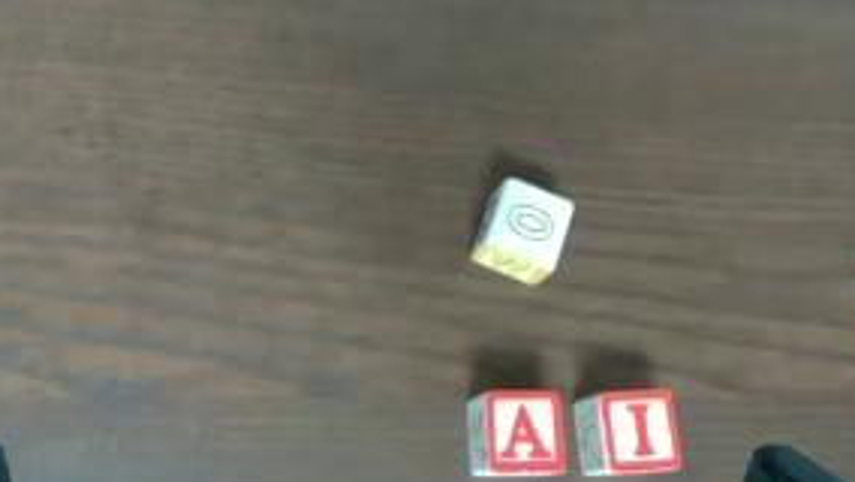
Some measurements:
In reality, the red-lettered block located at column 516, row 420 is 3.5 centimeters wide.
